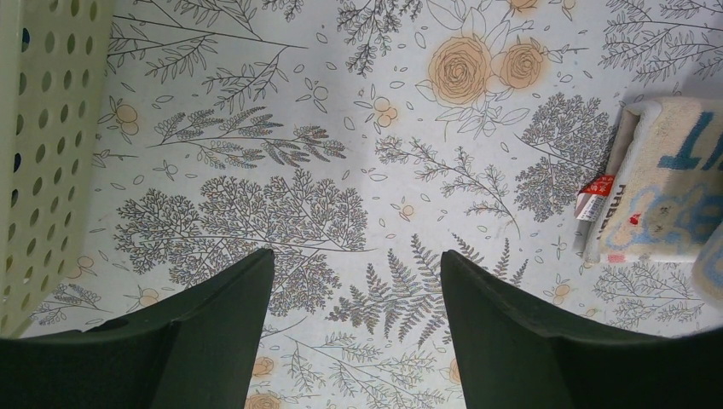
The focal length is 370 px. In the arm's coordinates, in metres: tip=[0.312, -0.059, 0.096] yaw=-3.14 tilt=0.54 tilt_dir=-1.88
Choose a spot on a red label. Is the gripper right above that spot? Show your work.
Red label: at (601, 187)
Going straight down, the gripper lands at: (333, 189)
Gap right in the image ≈ 0.193 m
Gap up in the image ≈ -0.006 m
Image right, in the arm's axes = (cos(yaw), sin(yaw)) = (cos(-3.14), sin(-3.14)) = (-1.000, -0.002)
Image up, in the arm's axes = (-sin(yaw), cos(yaw)) = (0.002, -1.000)
Move = gap right × image right + gap up × image up = 0.193 × (-1.000, -0.002) + (-0.006) × (0.002, -1.000) = (-0.193, 0.006) m
Target = tip + move = (0.312, -0.059) + (-0.193, 0.006) = (0.119, -0.053) m
Length of the move = √((-0.193)² + 0.006²) = 0.193 m
Lined up (within 0.02 m)? 0.193 ≥ 0.02, so no
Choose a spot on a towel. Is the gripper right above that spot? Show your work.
Towel: at (656, 223)
Going straight down, the gripper lands at: (333, 189)
Gap right in the image ≈ 0.244 m
Gap up in the image ≈ -0.036 m
Image right, in the arm's axes = (cos(yaw), sin(yaw)) = (cos(-3.14), sin(-3.14)) = (-1.000, -0.002)
Image up, in the arm's axes = (-sin(yaw), cos(yaw)) = (0.002, -1.000)
Move = gap right × image right + gap up × image up = 0.244 × (-1.000, -0.002) + (-0.036) × (0.002, -1.000) = (-0.244, 0.036) m
Target = tip + move = (0.312, -0.059) + (-0.244, 0.036) = (0.068, -0.023) m
Length of the move = √((-0.244)² + 0.036²) = 0.247 m
Lined up (within 0.02 m)? 0.247 ≥ 0.02, so no
